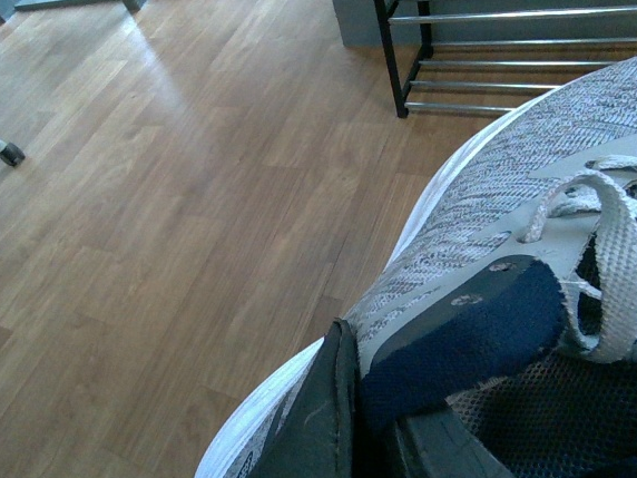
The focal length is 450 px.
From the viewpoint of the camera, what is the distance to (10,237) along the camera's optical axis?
3.390 feet

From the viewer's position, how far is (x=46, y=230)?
1.00m

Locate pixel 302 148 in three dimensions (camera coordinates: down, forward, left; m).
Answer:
(-0.179, 0.884, 0.032)

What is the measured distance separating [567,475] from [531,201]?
0.06m

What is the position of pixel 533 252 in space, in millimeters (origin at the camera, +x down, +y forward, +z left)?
(3, 94, -46)

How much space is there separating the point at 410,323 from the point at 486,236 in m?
0.04

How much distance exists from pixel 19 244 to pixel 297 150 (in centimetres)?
68.7

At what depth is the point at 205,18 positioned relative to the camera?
1361 mm

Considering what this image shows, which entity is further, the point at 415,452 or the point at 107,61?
the point at 107,61

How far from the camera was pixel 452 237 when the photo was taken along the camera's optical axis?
117 mm

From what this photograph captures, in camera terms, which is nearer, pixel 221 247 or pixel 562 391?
pixel 562 391

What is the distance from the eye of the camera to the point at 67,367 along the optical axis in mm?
760

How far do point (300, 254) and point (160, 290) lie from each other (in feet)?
0.87

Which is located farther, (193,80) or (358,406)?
(193,80)

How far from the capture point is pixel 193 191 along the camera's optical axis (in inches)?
36.07

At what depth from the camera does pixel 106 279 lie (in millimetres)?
854

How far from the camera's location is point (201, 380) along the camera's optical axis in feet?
2.17
